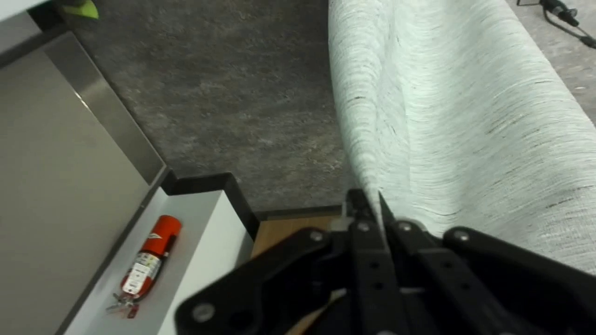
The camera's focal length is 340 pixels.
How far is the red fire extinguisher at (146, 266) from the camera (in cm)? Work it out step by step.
Physical size ≈ 14.4 cm
Endpoints: (134, 259), (159, 273)
Size in pixels = √((159 − 134)² + (273 − 259)²) = 29 px
Distance from the camera = focal length × physical size / size in pixels = 340 × 14.4 / 29 = 168.8 cm
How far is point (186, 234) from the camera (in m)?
1.993
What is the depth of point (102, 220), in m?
1.862
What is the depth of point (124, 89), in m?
1.853
